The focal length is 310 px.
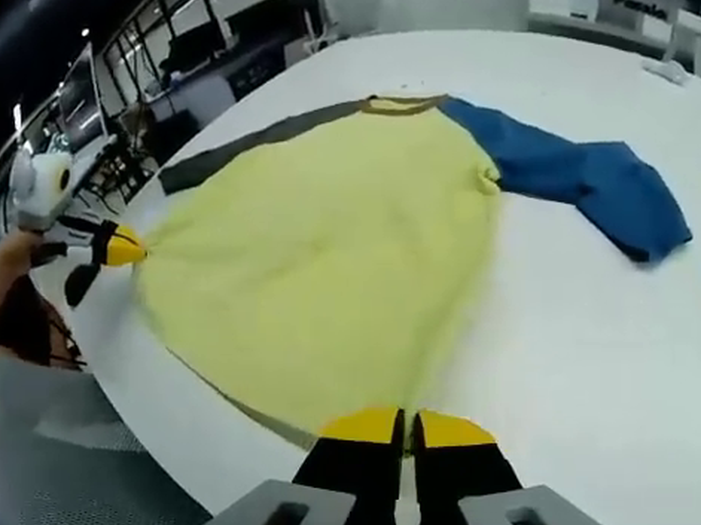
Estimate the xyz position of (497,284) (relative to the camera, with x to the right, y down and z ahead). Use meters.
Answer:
(0.100, 0.015, 0.198)

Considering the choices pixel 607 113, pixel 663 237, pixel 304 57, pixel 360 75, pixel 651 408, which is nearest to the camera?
pixel 651 408

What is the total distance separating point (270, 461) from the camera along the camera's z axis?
168mm

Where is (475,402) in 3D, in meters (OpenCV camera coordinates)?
(0.069, 0.081, 0.157)

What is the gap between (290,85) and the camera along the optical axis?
67.8cm

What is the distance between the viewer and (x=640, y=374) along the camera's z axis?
12.3cm

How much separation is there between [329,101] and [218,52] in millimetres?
2777

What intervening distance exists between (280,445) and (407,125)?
35.8 cm

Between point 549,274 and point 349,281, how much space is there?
146 mm

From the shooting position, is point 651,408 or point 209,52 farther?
point 209,52

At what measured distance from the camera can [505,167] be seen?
263 millimetres

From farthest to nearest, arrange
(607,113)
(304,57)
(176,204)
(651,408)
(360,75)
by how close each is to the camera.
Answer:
(304,57)
(360,75)
(176,204)
(607,113)
(651,408)

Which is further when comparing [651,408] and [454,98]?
[454,98]

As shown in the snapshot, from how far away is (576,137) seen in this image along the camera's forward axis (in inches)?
11.04

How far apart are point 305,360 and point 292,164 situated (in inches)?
9.79

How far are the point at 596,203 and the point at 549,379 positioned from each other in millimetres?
166

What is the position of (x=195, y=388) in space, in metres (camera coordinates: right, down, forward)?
(-0.128, 0.099, 0.217)

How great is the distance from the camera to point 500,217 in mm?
237

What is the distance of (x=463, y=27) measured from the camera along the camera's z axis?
187.5cm

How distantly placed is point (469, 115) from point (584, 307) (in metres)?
0.276

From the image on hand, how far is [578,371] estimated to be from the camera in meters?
0.144

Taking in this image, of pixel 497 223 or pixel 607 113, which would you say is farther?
pixel 607 113

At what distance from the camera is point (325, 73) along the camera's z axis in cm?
67.0
